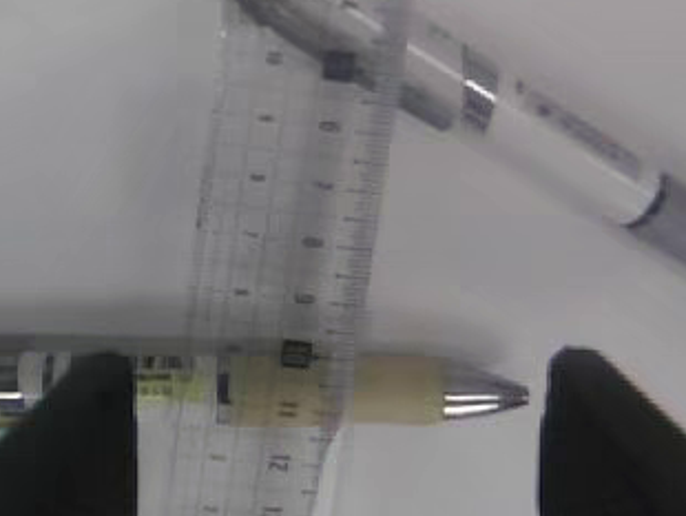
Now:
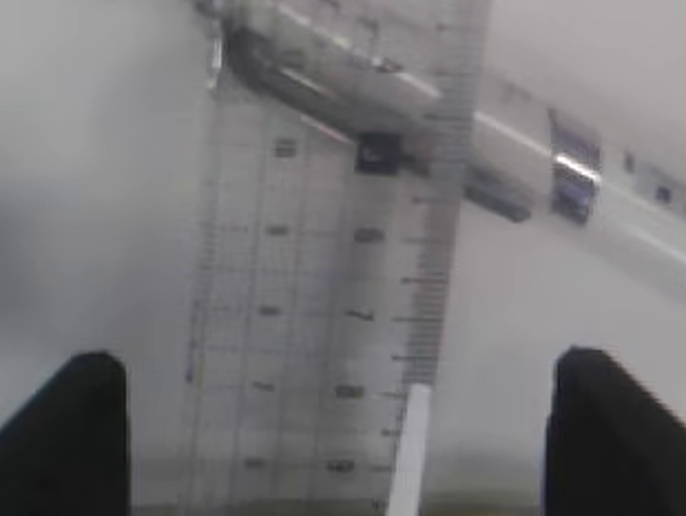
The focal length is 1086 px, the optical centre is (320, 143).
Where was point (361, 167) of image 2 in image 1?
[326, 75]
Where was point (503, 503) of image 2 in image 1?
[424, 342]
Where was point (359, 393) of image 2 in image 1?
[319, 243]
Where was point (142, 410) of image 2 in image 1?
[163, 253]
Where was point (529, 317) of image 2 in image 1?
[446, 200]
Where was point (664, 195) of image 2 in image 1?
[544, 112]
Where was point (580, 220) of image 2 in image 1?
[482, 128]
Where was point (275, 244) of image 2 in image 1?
[263, 128]
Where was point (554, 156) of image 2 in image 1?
[464, 80]
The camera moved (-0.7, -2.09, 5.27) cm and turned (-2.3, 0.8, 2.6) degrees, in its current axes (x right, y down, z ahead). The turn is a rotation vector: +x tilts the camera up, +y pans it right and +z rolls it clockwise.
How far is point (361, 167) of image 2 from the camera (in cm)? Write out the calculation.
Match in image 1: (326, 75)
Lens distortion: small
With the camera's turn undone = (326, 75) rotated by (2.3, -0.8, -2.6) degrees = (307, 31)
Parallax in y = 31 - 167 = -136 px
Pixels from centre = 31 - 143 = -112 px
Depth = (focal length * move down - pixels from centre * move ahead) / parallax = (1086 * (-2.09) - (-112) * 5.27) / (-136) = (-2269.74 - (-590.24)) / (-136) = -1679.5 / (-136) = 12.3 cm
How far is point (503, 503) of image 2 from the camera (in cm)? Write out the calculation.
Match in image 1: (424, 342)
Lens distortion: small
With the camera's turn undone = (424, 342) rotated by (2.3, -0.8, -2.6) degrees = (416, 293)
Parallax in y = 293 - 503 = -210 px
Pixels from centre = 293 - 143 = 150 px
Depth = (focal length * move down - pixels from centre * move ahead) / parallax = (1086 * (-2.09) - 150 * 5.27) / (-210) = (-2269.74 - 790.5) / (-210) = -3060.24 / (-210) = 14.6 cm
